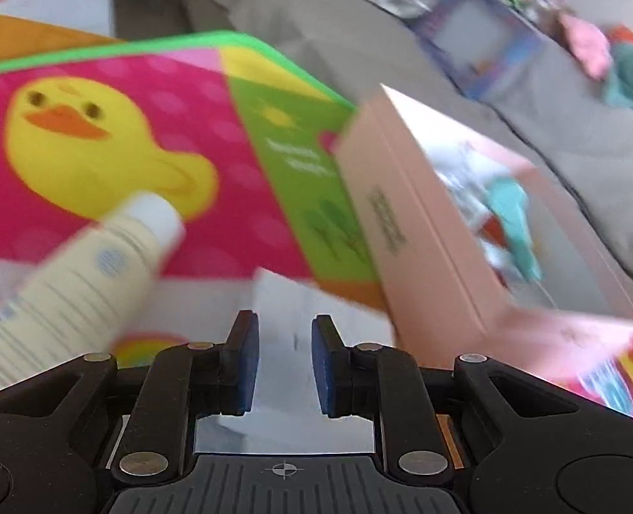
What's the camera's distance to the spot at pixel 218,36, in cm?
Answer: About 36.1 centimeters from the camera.
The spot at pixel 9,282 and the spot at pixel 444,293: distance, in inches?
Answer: ~7.8 inches
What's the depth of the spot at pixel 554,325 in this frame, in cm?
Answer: Depth: 22.6 centimeters.
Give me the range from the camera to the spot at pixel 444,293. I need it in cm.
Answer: The camera is 23.6 centimeters from the spot at pixel 444,293.
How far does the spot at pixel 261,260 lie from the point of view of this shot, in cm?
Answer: I'd say 24.0 centimeters.
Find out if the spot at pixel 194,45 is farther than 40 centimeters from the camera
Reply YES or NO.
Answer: NO.
